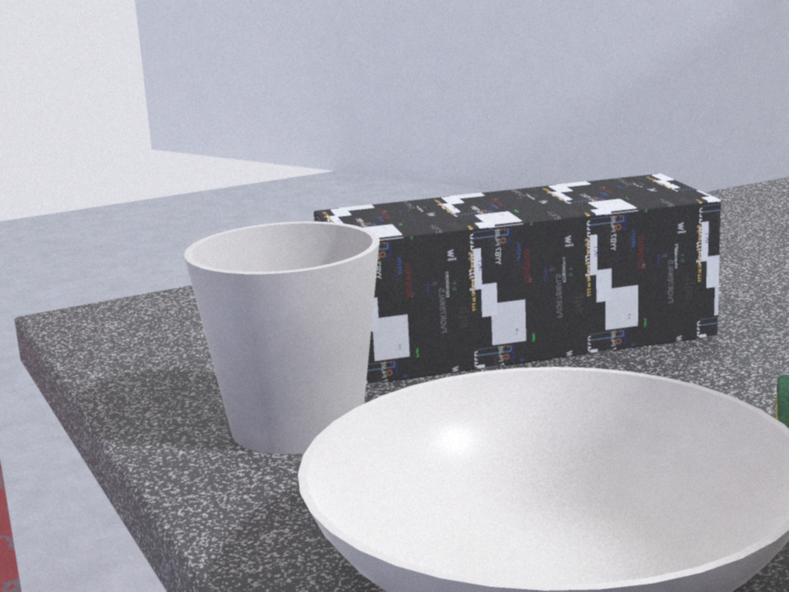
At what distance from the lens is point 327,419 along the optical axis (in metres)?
0.546

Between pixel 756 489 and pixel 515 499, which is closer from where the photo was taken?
pixel 756 489

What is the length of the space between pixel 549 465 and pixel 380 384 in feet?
0.479

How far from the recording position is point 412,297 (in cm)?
61.4

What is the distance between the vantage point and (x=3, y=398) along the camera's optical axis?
2970 mm

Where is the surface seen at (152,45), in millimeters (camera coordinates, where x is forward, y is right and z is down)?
(5778, -1108, -1143)

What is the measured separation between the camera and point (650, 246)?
25.06 inches

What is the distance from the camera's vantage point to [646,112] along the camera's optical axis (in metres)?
4.294

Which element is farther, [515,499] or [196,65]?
[196,65]

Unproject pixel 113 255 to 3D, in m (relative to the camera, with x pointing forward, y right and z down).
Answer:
(4.161, -0.925, -0.133)

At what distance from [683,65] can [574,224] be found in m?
3.715

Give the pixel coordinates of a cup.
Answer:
(287, 326)

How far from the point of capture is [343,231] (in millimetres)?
579

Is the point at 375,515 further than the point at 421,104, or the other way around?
the point at 421,104

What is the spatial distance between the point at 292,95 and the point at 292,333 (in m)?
4.878

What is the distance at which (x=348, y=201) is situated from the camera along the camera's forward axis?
4725 millimetres

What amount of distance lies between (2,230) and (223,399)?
4.255 meters

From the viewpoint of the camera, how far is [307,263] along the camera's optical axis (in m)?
0.590

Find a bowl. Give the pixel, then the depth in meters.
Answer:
(552,485), 0.488 meters
